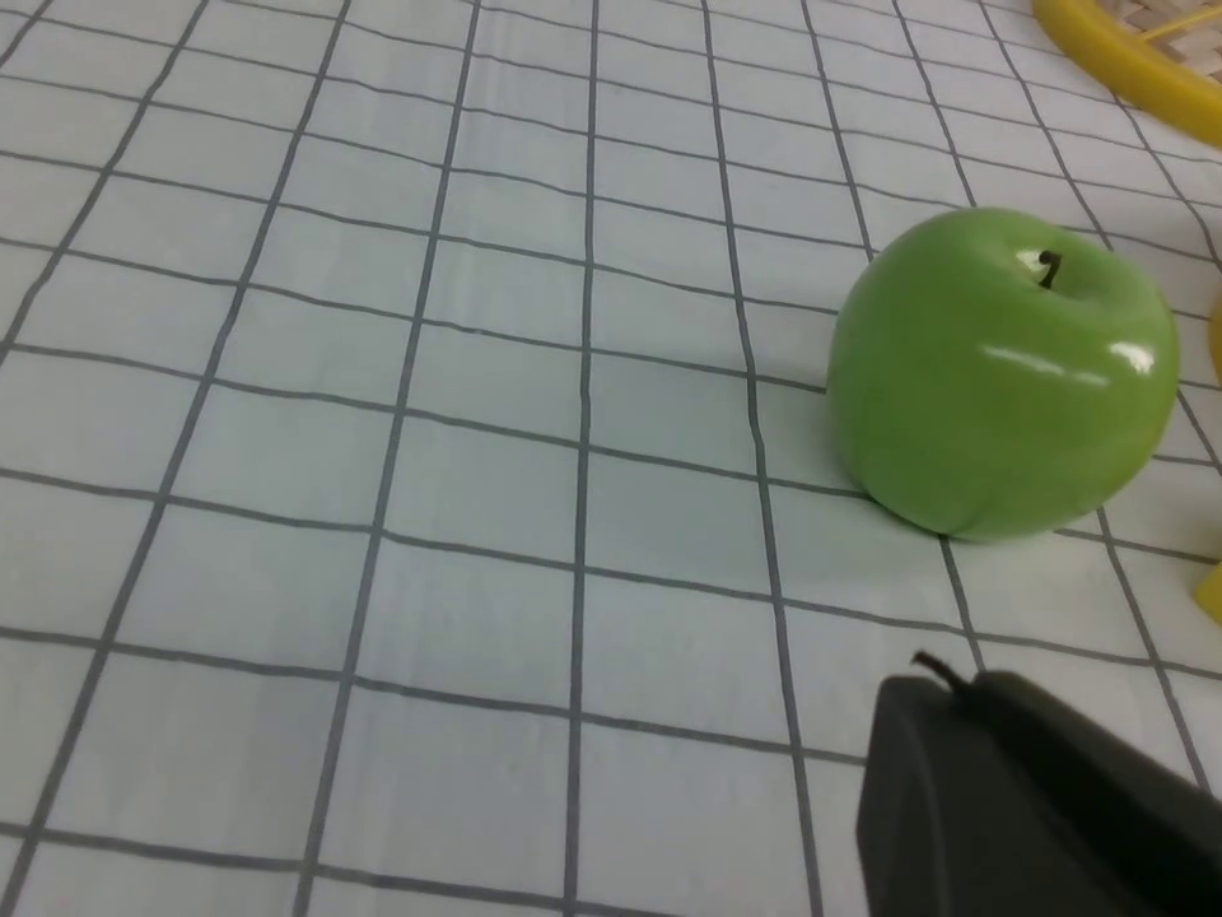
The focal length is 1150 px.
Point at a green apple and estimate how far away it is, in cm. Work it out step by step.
Position in the image: (1003, 348)
Endpoints: (845, 303), (1150, 456)
Size in pixels = sqrt((1150 - 845)**2 + (456 - 303)**2) = 341 px
Real size ~ 7.9 cm
Distance from the camera = focal length * real size / size in pixels = 1150 * 7.9 / 341 = 26.6 cm
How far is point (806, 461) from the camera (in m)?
0.310
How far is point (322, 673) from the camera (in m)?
0.238
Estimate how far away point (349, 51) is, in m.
0.415
